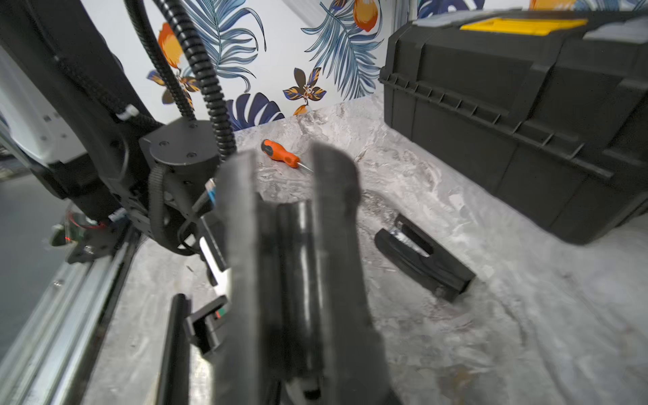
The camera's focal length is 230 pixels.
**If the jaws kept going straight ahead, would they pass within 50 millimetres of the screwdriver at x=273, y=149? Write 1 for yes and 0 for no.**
0

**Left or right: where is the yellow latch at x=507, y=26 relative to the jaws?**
right

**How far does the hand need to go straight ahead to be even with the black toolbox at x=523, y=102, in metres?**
0.211 metres

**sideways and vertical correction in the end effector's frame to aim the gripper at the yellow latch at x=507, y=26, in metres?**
0.257 metres right, then 0.145 metres up

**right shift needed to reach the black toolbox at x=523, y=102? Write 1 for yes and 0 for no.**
1

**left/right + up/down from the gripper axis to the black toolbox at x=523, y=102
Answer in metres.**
0.233 metres right, then 0.065 metres up

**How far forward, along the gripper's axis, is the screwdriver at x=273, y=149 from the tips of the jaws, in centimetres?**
41.3 centimetres

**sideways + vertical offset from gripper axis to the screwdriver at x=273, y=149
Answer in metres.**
0.091 metres left, then 0.041 metres down

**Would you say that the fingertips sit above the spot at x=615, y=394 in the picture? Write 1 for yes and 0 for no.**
1

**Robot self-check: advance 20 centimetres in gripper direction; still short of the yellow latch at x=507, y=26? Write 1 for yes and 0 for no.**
1

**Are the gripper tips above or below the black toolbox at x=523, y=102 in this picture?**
below

